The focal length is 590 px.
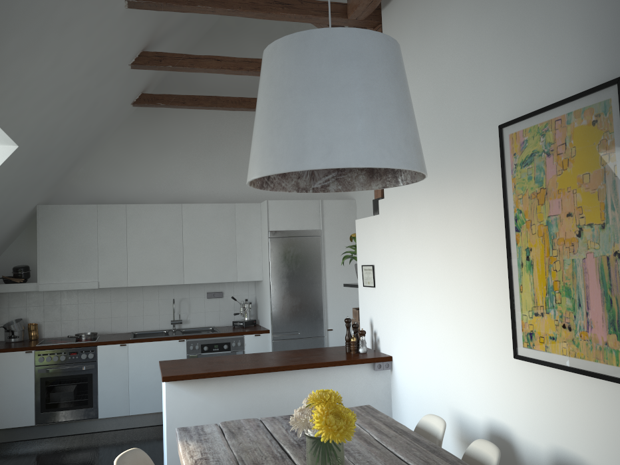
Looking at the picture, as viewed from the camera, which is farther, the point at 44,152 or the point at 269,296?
the point at 269,296

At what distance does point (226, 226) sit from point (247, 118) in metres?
1.50

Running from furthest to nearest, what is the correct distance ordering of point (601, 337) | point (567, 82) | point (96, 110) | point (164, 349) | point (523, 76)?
point (164, 349) → point (96, 110) → point (523, 76) → point (567, 82) → point (601, 337)

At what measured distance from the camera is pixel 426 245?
3881mm

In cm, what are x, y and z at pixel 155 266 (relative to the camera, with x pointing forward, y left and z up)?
(655, 170, -38)

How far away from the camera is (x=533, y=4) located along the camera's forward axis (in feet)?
9.09

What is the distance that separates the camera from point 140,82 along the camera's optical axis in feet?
20.5

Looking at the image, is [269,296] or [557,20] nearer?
[557,20]

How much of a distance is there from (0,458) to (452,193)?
4.65m

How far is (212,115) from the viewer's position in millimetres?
7284

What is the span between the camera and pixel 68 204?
6.77 m

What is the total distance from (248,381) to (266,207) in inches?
109

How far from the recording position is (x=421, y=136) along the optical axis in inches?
154

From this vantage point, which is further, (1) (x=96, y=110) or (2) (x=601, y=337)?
(1) (x=96, y=110)

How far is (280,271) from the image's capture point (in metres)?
6.61

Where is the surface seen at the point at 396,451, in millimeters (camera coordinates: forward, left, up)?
(2664, -391, -984)

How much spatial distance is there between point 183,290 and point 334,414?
5.12 metres

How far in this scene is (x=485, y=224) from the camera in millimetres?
3208

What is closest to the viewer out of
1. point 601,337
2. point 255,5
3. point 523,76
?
point 601,337

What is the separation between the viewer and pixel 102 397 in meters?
6.05

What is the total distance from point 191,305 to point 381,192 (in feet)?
10.9

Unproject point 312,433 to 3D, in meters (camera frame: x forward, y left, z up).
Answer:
(2.20, -0.01, -0.75)

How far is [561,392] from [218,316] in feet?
16.5
